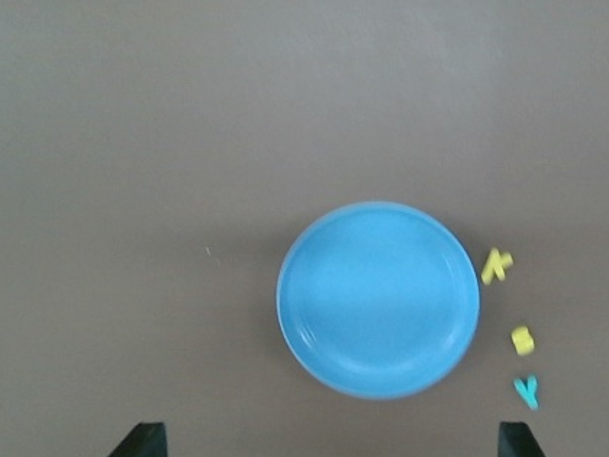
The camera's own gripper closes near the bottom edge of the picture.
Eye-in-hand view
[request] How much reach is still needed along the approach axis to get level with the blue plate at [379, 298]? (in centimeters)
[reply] approximately 40.6 centimeters
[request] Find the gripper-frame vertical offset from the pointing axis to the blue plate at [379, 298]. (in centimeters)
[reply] 5.0 centimeters down
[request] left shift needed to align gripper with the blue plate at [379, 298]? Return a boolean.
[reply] false
